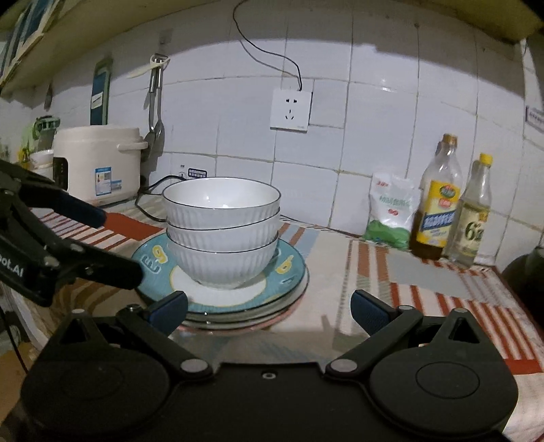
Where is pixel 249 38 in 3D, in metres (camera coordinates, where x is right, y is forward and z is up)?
(-0.047, 0.481, 0.482)

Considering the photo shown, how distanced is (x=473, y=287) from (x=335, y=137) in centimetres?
42.4

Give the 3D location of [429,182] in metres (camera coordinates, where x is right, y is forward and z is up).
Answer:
(0.326, 0.431, 0.108)

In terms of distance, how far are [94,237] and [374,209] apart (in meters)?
0.569

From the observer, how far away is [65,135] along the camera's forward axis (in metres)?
0.429

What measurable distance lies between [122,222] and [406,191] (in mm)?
606

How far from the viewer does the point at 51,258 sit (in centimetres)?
7.7

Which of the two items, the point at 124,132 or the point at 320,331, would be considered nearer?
the point at 320,331

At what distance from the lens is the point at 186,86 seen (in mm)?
578

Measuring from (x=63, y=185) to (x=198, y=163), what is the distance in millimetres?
368

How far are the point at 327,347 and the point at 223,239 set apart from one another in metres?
0.147

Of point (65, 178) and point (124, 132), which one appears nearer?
point (65, 178)

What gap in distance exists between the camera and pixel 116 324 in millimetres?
77

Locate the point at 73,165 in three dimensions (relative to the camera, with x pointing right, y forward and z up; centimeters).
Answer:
(-45.5, 44.6, 16.4)

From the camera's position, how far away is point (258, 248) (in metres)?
0.234

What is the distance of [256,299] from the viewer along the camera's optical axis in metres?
0.256

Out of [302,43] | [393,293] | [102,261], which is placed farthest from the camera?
[302,43]

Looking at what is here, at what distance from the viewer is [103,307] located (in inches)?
9.54

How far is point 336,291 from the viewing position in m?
0.329

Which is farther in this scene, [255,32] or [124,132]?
[124,132]

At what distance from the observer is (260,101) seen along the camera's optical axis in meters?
0.534

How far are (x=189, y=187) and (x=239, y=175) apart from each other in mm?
344

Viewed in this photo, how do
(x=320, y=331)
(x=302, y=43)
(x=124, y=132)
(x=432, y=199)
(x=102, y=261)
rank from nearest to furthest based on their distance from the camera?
(x=102, y=261) < (x=320, y=331) < (x=432, y=199) < (x=302, y=43) < (x=124, y=132)
